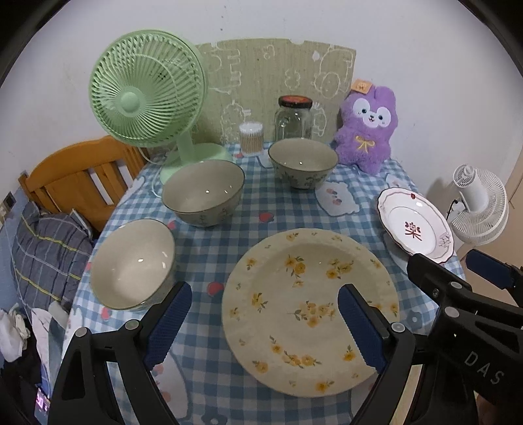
the cotton-swab tub - width = 5.3 cm
farther target (the cotton-swab tub, the green desk fan) = the cotton-swab tub
